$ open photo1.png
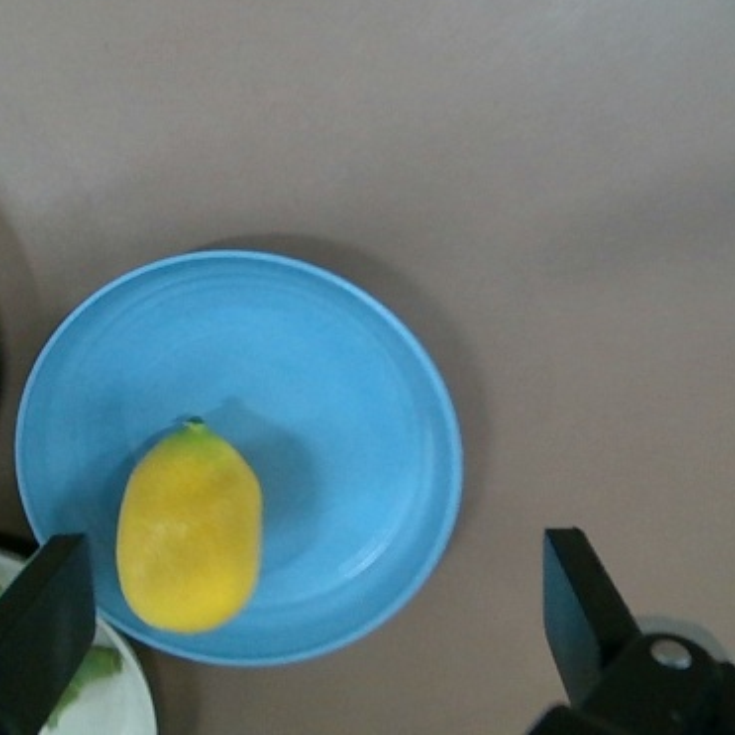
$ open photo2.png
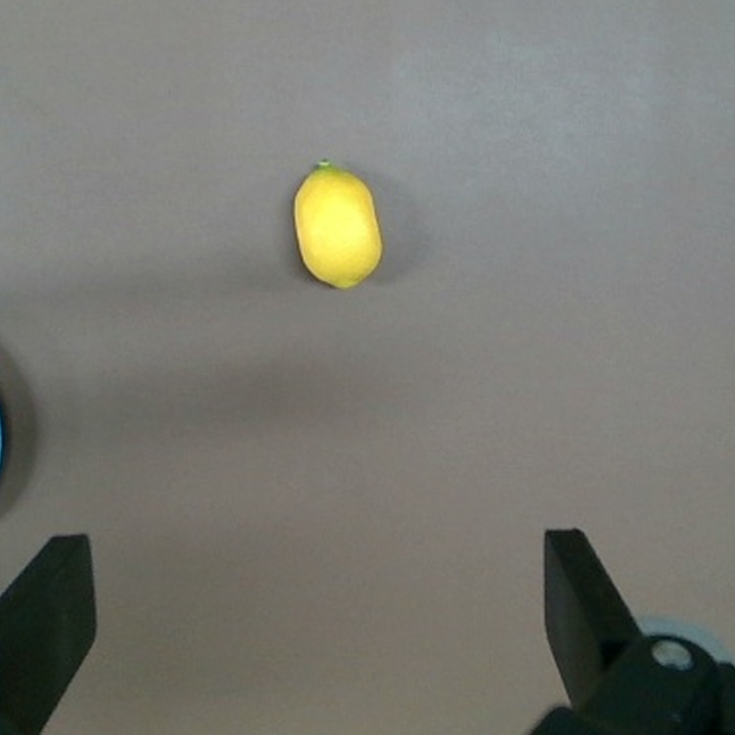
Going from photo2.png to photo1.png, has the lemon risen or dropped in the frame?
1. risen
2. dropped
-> 2
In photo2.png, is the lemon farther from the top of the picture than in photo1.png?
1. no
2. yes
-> 1
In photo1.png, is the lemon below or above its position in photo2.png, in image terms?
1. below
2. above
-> 1
